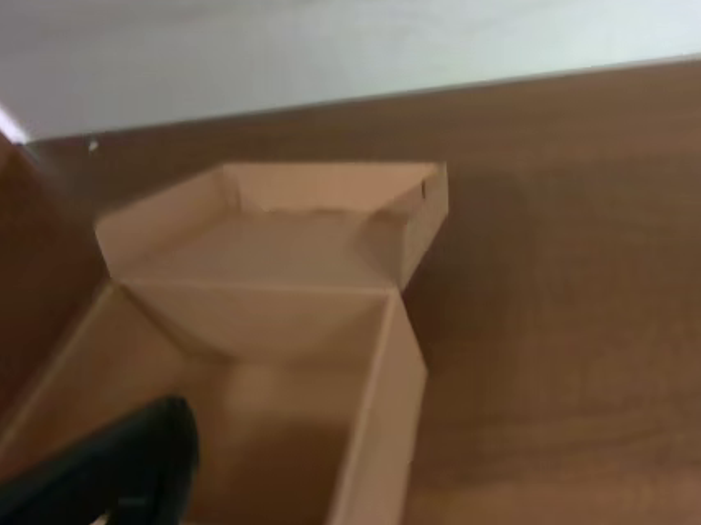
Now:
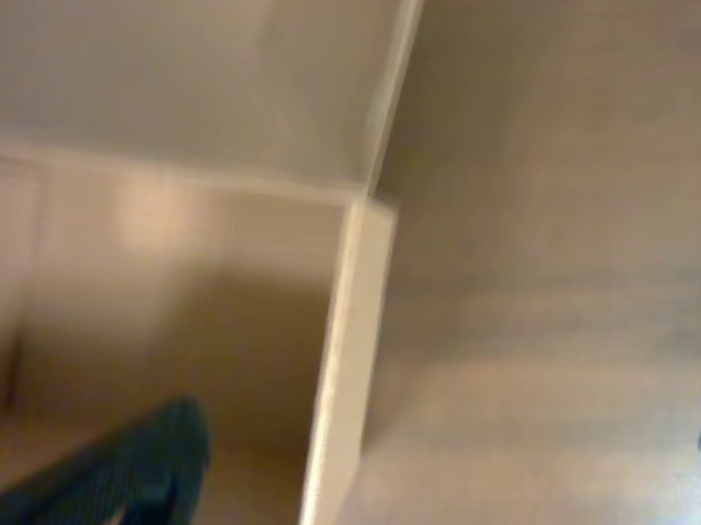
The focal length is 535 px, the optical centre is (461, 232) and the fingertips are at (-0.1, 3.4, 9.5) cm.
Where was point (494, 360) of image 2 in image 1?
[511, 478]
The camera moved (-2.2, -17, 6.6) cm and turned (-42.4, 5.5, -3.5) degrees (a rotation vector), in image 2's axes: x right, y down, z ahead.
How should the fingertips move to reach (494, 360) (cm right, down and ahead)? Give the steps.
Same point in image 1: (511, 478)
Lens distortion: small
Without the rotation = (511, 478) rotated by (42.4, -5.5, 3.5) degrees = (454, 62)
Disparity in y = 62 - 360 = -298 px
Pixels from centre = 62 - 232 = -170 px
Depth = (focal length * move down - pixels from centre * move ahead) / disparity = (535 * (-17) - (-170) * 6.6) / (-298) = (-9095 - (-1122)) / (-298) = -7973 / (-298) = 26.8 cm
Right of the camera = (x - centre x) * depth / focal length = (494 - 461) * 26.8 / 535 = 1.7 cm
Down from the camera = (y - centre y) * depth / focal length = (360 - 232) * 26.8 / 535 = 6.4 cm
Offset = (right, down, depth) - fingertips = (1.7, 6.4, 26.8) - (-0.1, 3.4, 9.5) = (1.8, 3.0, 17.3) cm
Between the fingers? no
